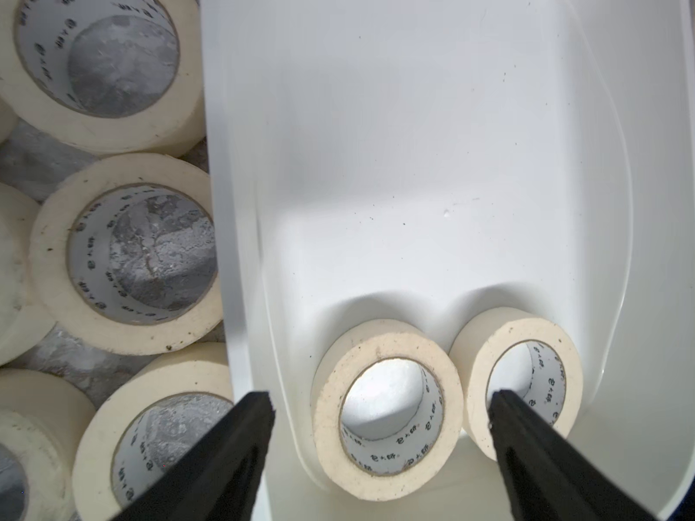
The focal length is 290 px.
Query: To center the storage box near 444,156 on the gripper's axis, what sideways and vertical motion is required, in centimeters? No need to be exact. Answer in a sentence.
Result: Move the gripper 6 centimeters to the right and 4 centimeters up.
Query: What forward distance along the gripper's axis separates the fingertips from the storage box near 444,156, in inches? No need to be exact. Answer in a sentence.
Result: Ignoring sideways offset, the storage box near 444,156 is ahead of the fingertips along the tool axis by 8 inches.
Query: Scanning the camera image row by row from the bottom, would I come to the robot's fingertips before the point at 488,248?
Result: Yes.
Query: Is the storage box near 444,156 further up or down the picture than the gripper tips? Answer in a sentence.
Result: In the picture, the storage box near 444,156 appears further up.
